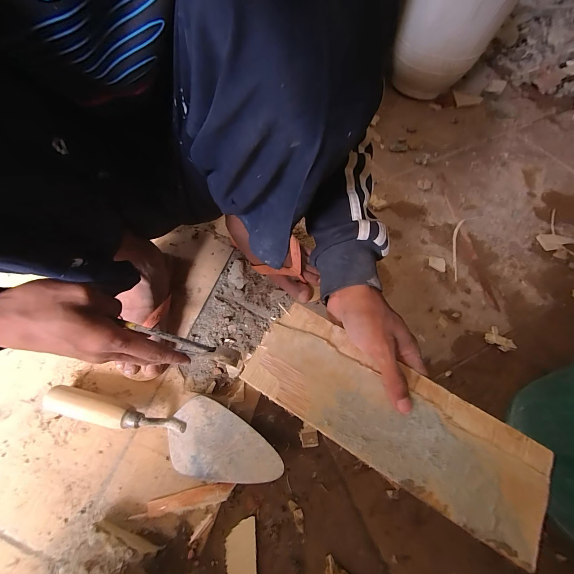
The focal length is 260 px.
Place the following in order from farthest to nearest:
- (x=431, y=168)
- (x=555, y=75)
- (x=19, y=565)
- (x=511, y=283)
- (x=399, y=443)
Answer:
(x=555, y=75), (x=431, y=168), (x=511, y=283), (x=19, y=565), (x=399, y=443)

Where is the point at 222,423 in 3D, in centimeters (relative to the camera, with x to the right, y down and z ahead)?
(-8.4, 17.7, 33.5)

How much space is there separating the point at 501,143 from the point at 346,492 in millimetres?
844

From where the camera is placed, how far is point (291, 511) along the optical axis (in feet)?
1.03

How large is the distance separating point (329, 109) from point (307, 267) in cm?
32.5

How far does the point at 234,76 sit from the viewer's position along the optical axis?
128mm

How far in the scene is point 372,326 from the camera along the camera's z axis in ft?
0.74

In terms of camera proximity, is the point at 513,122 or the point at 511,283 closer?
the point at 511,283

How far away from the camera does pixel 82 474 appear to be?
33.1 cm

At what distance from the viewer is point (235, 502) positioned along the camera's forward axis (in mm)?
319

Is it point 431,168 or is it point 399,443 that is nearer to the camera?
point 399,443

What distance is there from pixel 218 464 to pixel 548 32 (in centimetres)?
157.1

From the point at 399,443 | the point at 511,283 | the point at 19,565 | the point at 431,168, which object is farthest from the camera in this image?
the point at 431,168

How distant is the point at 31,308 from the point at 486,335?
0.56 metres

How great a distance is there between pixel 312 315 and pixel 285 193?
113 mm

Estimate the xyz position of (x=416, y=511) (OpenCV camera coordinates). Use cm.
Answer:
(15.8, 27.6, 31.8)

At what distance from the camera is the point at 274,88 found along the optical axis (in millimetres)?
128

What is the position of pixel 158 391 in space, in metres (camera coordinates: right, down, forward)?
(-0.190, 0.155, 0.382)

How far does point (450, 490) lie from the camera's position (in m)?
0.20

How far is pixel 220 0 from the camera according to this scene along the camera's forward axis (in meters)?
0.11

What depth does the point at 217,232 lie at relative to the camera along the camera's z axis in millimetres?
531

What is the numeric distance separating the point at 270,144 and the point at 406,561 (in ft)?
1.46
